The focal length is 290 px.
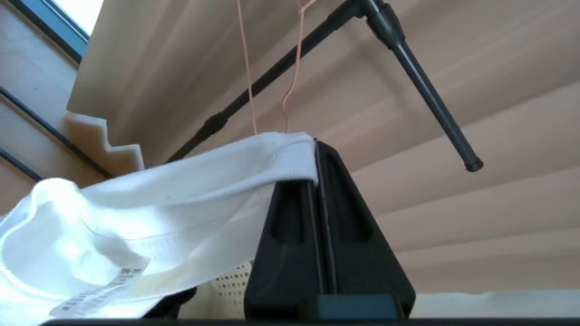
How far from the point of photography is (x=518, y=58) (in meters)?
0.501

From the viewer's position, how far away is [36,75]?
3.643ft

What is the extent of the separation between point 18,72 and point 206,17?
2.866 ft

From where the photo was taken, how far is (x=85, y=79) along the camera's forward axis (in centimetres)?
105.9

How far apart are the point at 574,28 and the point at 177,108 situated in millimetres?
1032

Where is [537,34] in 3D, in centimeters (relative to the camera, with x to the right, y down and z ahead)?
(40.5, -20.8, 46.8)

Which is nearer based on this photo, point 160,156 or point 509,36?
point 509,36

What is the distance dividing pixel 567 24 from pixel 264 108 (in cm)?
64.9

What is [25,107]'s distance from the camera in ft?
3.478

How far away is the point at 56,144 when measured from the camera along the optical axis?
109.6 centimetres

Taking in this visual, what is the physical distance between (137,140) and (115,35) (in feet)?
1.747

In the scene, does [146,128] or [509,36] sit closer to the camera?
[509,36]

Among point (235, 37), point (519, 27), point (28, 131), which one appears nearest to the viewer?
point (519, 27)

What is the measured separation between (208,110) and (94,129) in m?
0.594

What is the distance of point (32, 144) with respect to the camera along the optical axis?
1045 mm

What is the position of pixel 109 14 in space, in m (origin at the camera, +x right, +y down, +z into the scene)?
(-0.515, -0.426, 0.829)

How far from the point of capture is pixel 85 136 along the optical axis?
3.849 feet

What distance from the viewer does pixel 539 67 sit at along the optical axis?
0.498 metres

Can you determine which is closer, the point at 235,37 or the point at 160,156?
the point at 235,37

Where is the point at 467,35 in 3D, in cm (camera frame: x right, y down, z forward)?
(31.2, -22.2, 50.5)

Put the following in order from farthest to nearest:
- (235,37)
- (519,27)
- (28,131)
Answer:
(28,131) → (235,37) → (519,27)

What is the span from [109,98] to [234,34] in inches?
27.31

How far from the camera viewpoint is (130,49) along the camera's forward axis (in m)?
0.892
